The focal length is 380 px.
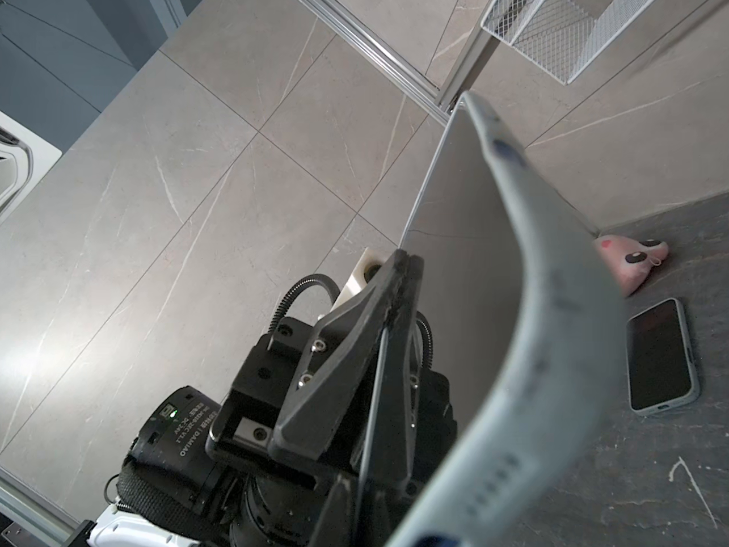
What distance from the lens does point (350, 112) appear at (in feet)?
2.680

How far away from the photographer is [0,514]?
0.737m

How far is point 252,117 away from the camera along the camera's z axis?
2.587ft

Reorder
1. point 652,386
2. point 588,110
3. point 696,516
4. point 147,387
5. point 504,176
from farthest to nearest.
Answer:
point 147,387 > point 588,110 > point 652,386 > point 696,516 > point 504,176

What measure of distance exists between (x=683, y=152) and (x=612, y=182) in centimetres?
13.5

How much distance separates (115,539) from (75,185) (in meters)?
0.623

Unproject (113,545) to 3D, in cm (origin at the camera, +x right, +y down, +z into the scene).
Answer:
(-23.3, 23.8, 35.7)

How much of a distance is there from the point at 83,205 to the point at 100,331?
0.728 ft

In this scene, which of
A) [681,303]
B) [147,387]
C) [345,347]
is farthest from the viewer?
[147,387]

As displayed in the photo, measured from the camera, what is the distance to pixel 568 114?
25.64 inches

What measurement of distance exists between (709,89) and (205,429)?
66.5 cm

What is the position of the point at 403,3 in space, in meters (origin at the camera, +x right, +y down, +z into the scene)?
(0.071, -0.457, 0.698)

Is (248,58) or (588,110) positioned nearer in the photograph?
(588,110)

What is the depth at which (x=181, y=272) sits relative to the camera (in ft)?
2.428

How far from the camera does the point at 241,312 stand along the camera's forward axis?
2.445ft

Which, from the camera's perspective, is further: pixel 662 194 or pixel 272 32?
pixel 272 32

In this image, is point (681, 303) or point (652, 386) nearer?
point (652, 386)

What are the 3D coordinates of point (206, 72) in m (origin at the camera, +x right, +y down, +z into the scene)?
(-0.316, -0.376, 0.785)

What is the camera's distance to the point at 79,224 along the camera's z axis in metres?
0.727

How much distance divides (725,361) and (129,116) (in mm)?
983

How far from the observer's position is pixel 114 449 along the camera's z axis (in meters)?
0.692

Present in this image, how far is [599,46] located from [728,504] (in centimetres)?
43.3

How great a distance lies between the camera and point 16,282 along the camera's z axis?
705mm
